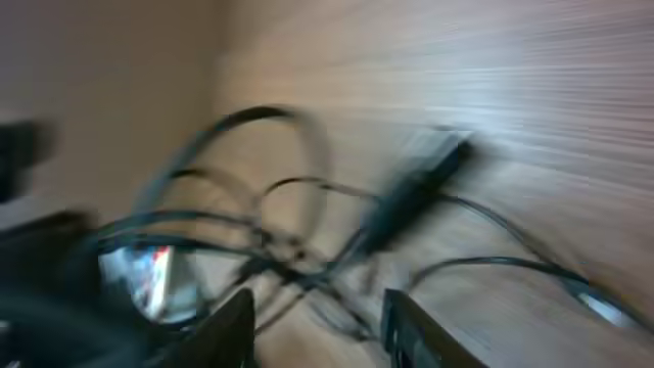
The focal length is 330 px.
How far are the tips of the gripper jaws from the dark plug at (415, 194)? Tell me briefly.
Answer: The distance separating the dark plug at (415, 194) from the fingertips is 16.4 cm.
